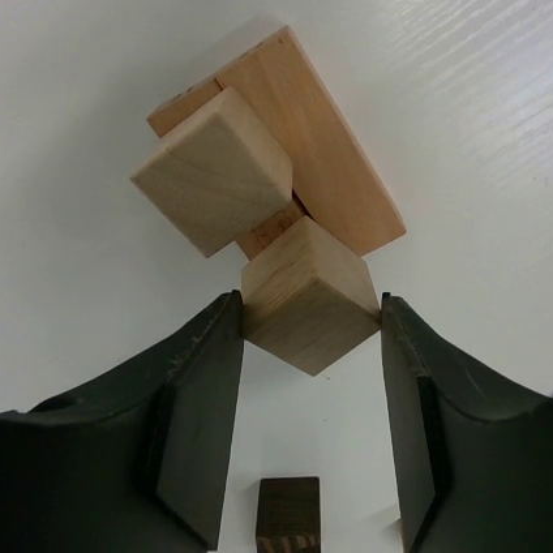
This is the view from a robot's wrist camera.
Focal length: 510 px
- So to get the tan cube at (x=311, y=304) to the small dark brown block at (x=287, y=527), are we moving it closer to the camera or farther from the camera?
- Farther.
- Which way — left or right — should the gripper slide to avoid the small dark brown block at (x=287, y=527)?
- Right.
- Image-space vertical direction needed to move the small dark brown block at (x=287, y=527) onto the tan cube at (x=311, y=304): up or down?
- Up.
